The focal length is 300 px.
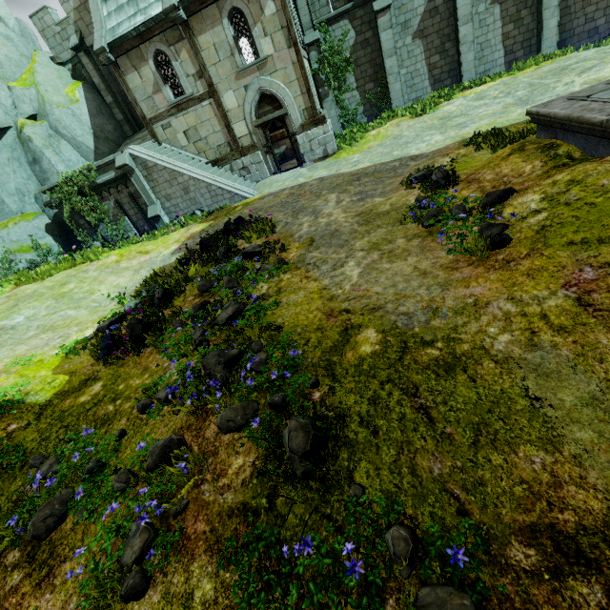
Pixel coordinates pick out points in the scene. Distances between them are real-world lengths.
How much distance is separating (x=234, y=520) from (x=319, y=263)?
483 cm

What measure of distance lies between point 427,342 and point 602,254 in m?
2.27

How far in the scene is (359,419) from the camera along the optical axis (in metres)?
3.31

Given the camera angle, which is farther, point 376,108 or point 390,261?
point 376,108

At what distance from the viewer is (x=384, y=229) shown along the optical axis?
6844 millimetres

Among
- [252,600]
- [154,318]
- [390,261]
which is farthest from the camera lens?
[154,318]

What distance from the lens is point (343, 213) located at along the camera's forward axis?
28.2ft

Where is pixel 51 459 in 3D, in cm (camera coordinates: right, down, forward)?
(-364, 223, 438)

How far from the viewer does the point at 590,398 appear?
269 centimetres

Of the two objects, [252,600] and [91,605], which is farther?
[91,605]

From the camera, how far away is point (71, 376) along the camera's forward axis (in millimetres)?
5965

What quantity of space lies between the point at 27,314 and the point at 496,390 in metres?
12.4

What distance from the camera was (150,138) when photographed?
677 inches

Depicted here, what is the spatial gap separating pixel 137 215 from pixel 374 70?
15165 mm

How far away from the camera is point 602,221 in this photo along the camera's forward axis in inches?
151

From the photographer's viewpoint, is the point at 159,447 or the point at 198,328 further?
the point at 198,328

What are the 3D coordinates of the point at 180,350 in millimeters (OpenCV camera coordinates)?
(-2245, 817, 5504)

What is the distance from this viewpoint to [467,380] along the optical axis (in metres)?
3.24

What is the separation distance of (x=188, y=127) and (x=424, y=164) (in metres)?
12.2

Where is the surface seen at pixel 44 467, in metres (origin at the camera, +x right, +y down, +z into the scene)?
(-3.66, 2.28, 4.29)

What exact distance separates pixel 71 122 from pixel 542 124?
21.9 metres

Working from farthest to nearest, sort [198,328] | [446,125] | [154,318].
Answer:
[446,125], [154,318], [198,328]

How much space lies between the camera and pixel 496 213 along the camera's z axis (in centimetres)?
533
